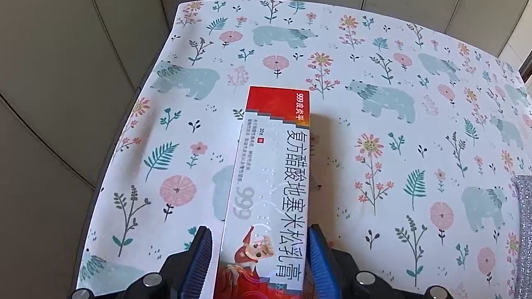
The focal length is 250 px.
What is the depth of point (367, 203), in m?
0.147
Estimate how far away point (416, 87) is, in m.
0.197
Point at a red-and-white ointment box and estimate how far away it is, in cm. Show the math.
Pixel: (272, 201)
Edge pixels: (228, 198), (307, 208)
Span in pixels = √((307 - 228)² + (208 - 198)²) = 80 px
True span ≈ 3.9 cm
Depth = focal length · true span / span in pixels = 250 · 3.9 / 80 = 12.2 cm
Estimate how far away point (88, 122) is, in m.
0.556
